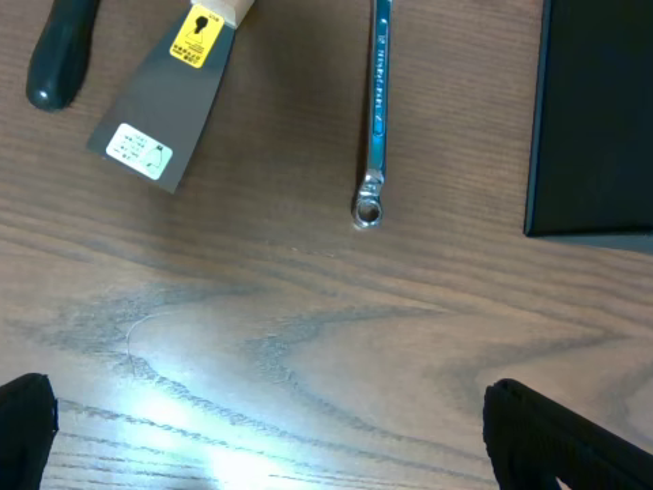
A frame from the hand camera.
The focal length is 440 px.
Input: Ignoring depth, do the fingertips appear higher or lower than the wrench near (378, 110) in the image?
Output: lower
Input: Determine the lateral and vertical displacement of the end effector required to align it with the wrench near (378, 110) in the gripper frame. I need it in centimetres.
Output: right: 5.7 and up: 3.3
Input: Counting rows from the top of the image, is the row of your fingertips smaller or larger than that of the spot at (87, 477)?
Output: smaller
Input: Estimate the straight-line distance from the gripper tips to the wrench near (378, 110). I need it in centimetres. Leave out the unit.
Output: 18.5
